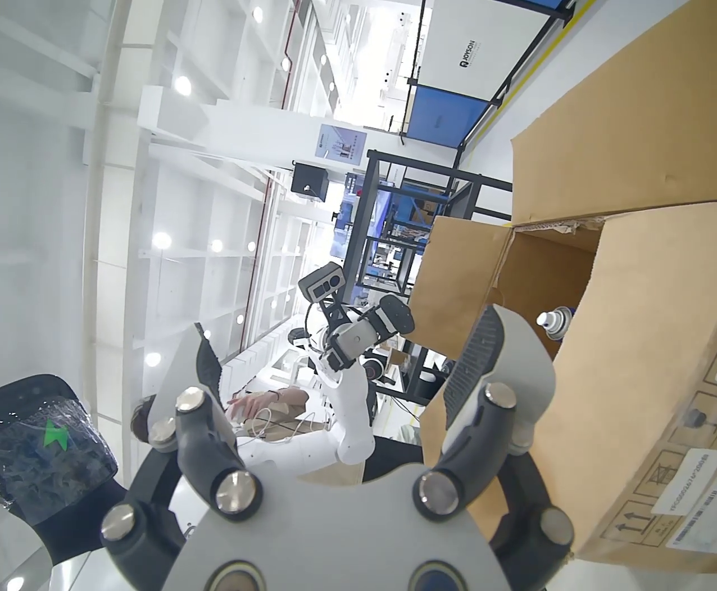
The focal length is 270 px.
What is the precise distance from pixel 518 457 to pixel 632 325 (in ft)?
0.559

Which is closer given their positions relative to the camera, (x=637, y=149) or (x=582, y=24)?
(x=637, y=149)

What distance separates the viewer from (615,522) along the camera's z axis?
0.155 metres

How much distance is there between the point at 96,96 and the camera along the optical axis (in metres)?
2.380

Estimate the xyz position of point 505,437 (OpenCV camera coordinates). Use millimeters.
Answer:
(37, 36, 69)

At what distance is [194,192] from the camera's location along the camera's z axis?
148.09 inches

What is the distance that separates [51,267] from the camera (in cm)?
244.0

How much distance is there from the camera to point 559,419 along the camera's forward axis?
0.731ft

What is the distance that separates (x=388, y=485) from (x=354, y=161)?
12.490ft

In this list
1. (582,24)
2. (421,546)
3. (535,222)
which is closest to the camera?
(421,546)

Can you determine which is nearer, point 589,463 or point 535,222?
point 589,463

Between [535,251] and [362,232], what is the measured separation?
63.4 cm

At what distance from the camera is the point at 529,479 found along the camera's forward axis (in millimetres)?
74

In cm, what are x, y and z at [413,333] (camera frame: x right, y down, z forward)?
(9.8, 7.2, 49.4)

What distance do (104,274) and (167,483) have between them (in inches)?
154.98

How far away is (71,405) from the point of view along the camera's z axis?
412 mm

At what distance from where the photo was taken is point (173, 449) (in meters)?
0.072

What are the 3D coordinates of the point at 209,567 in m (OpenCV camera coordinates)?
(-0.026, 0.048, 0.044)

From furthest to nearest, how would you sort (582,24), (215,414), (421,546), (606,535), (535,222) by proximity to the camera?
(582,24) > (535,222) > (606,535) > (215,414) > (421,546)

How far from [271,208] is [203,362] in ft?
17.719

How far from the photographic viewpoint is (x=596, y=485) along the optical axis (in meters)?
0.170

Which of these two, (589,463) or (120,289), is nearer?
(589,463)

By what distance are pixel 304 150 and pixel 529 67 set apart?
2548mm
